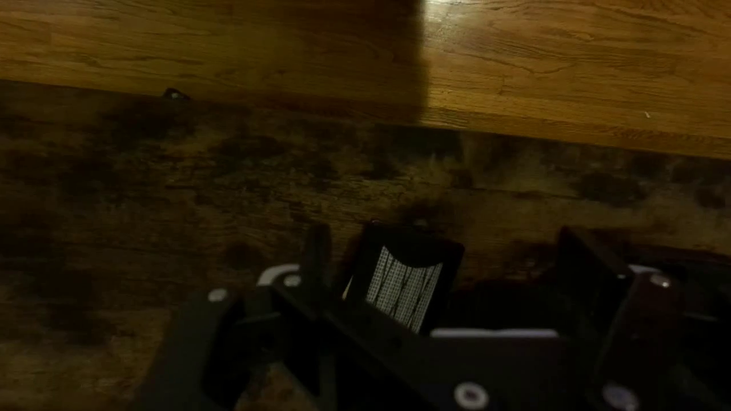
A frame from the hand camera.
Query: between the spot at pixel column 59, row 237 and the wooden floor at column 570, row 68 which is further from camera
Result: The wooden floor at column 570, row 68 is deeper.
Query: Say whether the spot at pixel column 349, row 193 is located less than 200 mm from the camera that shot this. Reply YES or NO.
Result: NO
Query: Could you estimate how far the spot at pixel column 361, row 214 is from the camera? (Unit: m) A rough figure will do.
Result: The spot at pixel column 361, row 214 sits about 0.37 m away.
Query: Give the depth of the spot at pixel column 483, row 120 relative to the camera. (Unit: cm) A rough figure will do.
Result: That's 114 cm.
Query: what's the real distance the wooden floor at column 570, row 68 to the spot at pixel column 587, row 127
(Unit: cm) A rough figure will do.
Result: Roughly 17 cm in a straight line.
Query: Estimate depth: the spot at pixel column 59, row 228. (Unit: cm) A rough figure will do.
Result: 35 cm, roughly.
